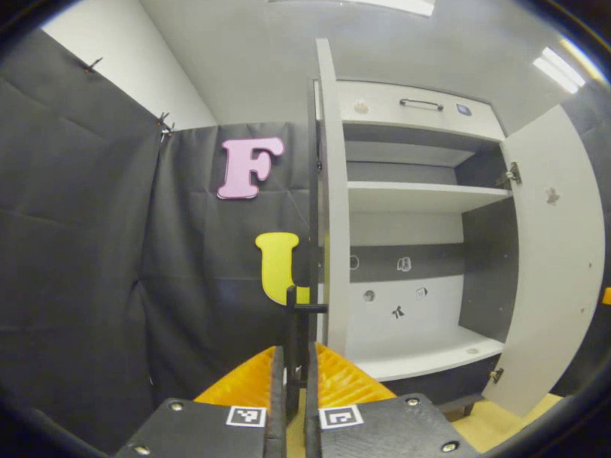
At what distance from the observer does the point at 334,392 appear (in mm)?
71

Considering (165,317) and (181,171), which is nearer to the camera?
(165,317)

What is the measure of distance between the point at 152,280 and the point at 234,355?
44.3 cm

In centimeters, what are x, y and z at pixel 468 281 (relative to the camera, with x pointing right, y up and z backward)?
(59.4, -21.7, -71.0)

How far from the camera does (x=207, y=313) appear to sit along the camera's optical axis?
0.764m

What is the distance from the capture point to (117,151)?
749mm

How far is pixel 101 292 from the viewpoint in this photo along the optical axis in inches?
26.81

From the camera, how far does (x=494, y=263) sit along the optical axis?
1.886ft

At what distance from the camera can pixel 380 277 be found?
73.7cm

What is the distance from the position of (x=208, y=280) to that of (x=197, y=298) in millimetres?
88

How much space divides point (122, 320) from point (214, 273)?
0.484 meters

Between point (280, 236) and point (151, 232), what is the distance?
51.0cm

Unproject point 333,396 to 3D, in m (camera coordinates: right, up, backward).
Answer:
(0.011, -0.069, -0.067)

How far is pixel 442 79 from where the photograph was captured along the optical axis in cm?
112.0

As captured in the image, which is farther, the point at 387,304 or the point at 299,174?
the point at 299,174

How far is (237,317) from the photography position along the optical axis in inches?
30.90

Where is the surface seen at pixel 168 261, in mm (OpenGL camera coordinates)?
(-503, -137, -775)

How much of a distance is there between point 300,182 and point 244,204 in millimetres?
235

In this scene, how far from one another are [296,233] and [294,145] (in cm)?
42.0

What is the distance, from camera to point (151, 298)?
0.743 meters
